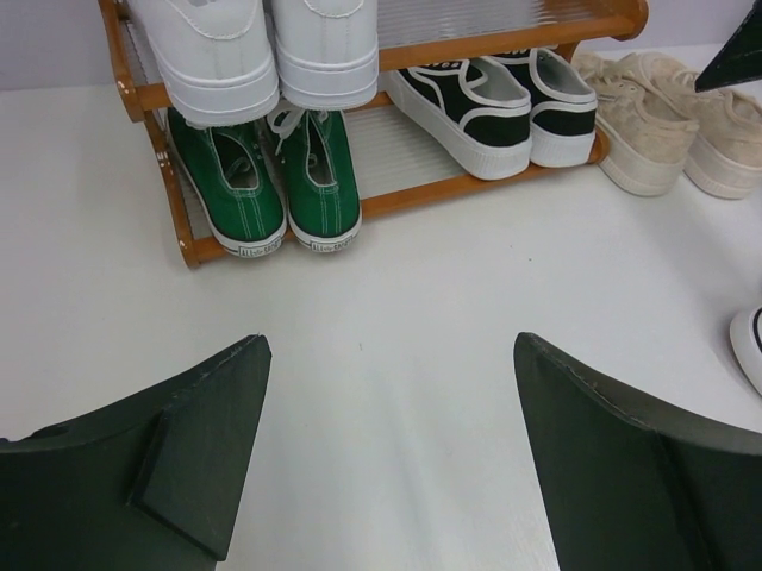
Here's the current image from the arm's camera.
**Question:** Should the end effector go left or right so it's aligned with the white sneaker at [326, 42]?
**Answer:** left

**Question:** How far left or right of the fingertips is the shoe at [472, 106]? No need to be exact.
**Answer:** 0.08 meters right

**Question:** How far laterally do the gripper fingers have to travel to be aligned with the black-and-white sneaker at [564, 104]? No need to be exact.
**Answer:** 0.18 meters right

